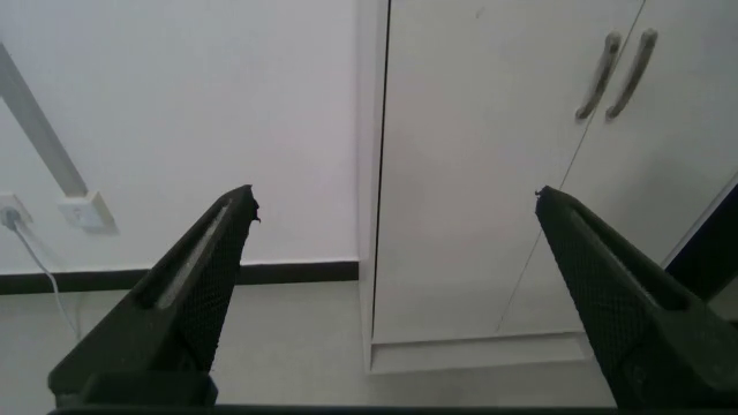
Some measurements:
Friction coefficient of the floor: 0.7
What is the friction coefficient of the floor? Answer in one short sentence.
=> The floor's friction coefficient is 0.7.
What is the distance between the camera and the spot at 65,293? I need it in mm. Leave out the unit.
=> 818
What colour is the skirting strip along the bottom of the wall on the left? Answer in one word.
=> Black
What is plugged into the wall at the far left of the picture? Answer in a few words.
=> A plug with a cable
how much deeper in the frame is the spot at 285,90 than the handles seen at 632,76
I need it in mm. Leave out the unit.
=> 234
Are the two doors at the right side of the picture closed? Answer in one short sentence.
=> Yes, both doors are closed.
